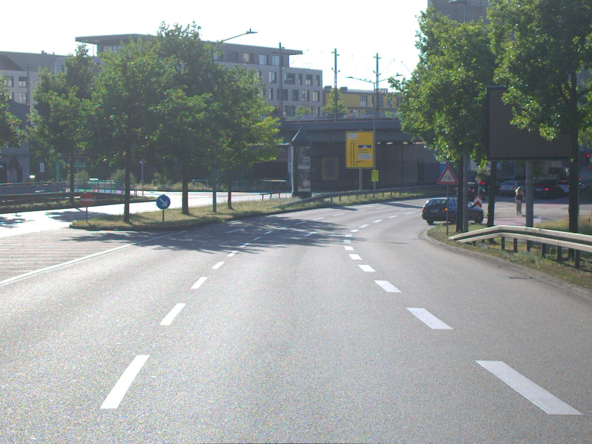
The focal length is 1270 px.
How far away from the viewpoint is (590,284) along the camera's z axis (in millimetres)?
21792

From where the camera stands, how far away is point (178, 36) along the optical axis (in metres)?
64.9

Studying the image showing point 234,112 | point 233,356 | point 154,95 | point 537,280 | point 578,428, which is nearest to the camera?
point 578,428

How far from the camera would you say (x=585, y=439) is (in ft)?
27.3

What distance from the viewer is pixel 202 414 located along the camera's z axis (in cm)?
897

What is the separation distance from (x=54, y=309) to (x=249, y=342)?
4199mm

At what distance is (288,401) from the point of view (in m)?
9.62

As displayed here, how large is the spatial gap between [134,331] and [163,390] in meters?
4.40

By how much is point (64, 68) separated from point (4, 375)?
7011cm

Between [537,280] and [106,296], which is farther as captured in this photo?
[537,280]

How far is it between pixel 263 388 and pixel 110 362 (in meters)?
1.95

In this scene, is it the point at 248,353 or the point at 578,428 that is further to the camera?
the point at 248,353

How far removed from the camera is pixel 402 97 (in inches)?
2081

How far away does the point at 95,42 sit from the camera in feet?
258

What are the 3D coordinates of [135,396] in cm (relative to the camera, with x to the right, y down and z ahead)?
(-124, 134, 984)

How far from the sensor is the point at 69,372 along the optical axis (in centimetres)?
1097

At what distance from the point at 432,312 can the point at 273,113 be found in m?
58.4

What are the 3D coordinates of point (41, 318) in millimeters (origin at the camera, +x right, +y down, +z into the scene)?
(-3154, 1188, 15681)

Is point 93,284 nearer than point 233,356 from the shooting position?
No

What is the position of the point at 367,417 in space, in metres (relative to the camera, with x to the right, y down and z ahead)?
(0.51, 1.37, 8.99)

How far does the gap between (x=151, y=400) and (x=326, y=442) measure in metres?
2.04

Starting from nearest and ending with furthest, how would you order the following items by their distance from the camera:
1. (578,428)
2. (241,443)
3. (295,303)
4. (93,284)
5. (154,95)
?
(241,443)
(578,428)
(295,303)
(93,284)
(154,95)

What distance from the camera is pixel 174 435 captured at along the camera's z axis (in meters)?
8.23
